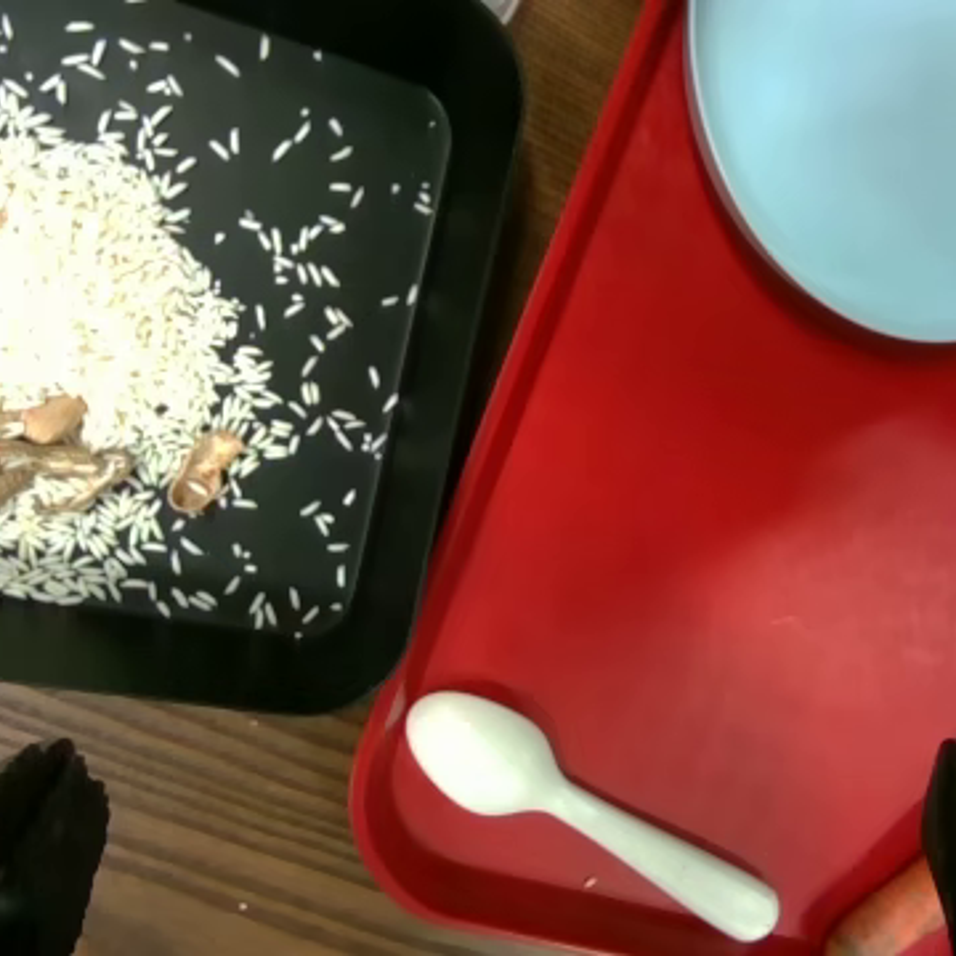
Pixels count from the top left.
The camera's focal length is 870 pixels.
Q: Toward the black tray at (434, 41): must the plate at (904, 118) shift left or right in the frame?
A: left
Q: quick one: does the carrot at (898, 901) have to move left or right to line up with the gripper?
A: left
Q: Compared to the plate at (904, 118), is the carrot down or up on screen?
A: down
